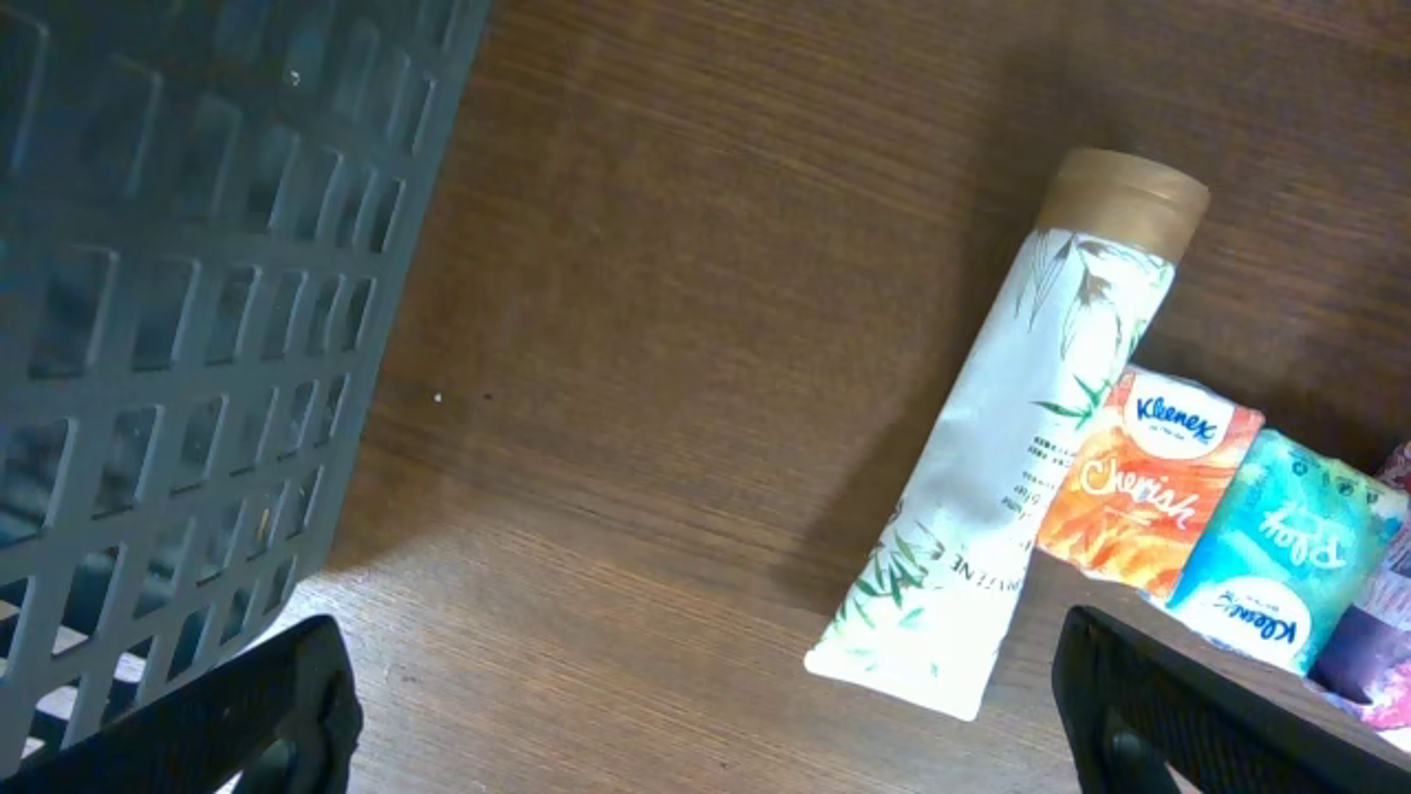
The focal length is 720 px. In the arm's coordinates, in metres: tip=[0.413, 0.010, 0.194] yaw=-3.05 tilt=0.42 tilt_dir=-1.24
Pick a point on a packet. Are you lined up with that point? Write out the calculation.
Packet: pixel (1162, 451)
Where the gripper would land: (758, 456)
Error right in the picture ≈ 0.145 m
Error up in the picture ≈ 0.009 m
Picture right, in the arm's axes = (cos(yaw), sin(yaw)) = (cos(-3.05), sin(-3.05)) = (-0.996, -0.091)
Picture up, in the arm's axes = (-sin(yaw), cos(yaw)) = (0.091, -0.996)
Move = error right × picture right + error up × picture up = 0.145 × (-0.996, -0.091) + 0.009 × (0.091, -0.996) = (-0.144, -0.022) m
Goal = tip + move = (0.413, 0.010) + (-0.144, -0.022) = (0.269, -0.012) m
Length of the move = √((-0.144)² + (-0.022)²) = 0.146 m
Lined up (within 0.02 m)? 0.146 ≥ 0.02, so no
